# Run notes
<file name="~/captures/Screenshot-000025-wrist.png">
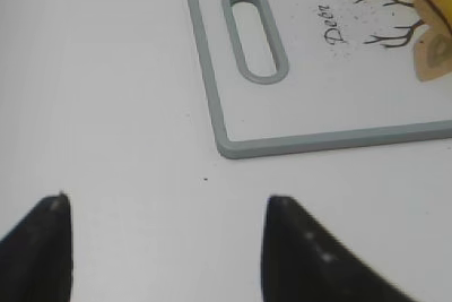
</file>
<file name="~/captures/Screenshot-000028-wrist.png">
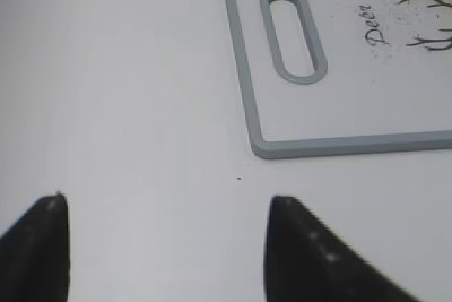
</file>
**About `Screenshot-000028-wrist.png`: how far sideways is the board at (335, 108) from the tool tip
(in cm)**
right 12.4 cm

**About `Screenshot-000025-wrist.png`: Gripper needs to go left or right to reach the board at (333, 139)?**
right

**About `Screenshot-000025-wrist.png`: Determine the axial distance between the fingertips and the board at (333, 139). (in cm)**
~24.8 cm

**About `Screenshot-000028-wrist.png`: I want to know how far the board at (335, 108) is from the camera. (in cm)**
~39.8 cm

